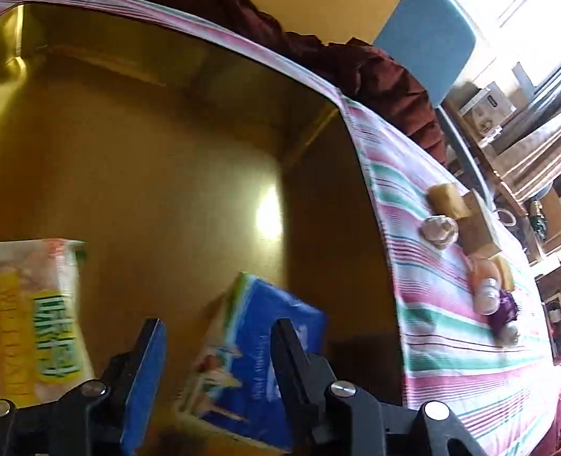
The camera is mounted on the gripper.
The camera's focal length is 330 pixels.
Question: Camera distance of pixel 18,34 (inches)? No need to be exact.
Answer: Somewhere near 6 in.

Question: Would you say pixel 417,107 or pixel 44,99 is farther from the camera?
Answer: The more distant is pixel 417,107.

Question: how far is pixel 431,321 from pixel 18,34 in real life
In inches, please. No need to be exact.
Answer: ~17 in

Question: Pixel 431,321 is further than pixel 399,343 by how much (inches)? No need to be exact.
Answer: About 5 in further away.

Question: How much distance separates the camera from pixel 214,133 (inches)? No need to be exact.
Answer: Its depth is about 9 in.

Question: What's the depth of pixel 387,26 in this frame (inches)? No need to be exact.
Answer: About 32 in.

